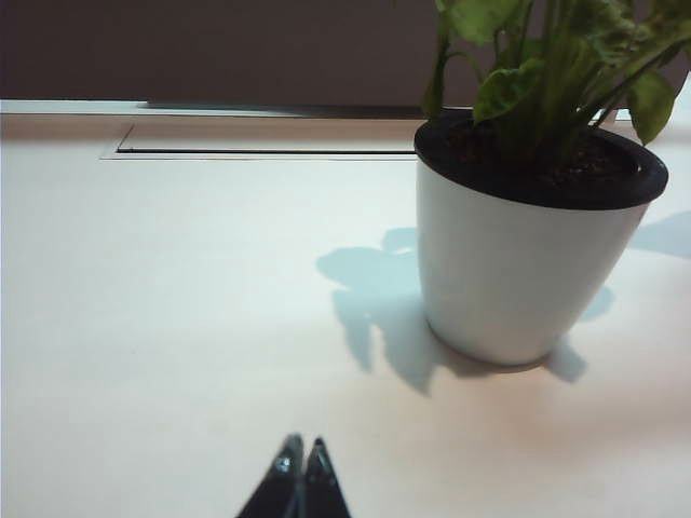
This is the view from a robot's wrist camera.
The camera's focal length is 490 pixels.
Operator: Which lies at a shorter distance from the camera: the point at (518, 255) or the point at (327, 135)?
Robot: the point at (518, 255)
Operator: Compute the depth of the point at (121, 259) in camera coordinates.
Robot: 37.5 cm
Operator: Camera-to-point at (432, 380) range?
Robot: 29.3 cm
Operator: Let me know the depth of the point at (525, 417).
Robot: 27.5 cm
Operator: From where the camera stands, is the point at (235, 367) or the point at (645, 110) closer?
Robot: the point at (645, 110)
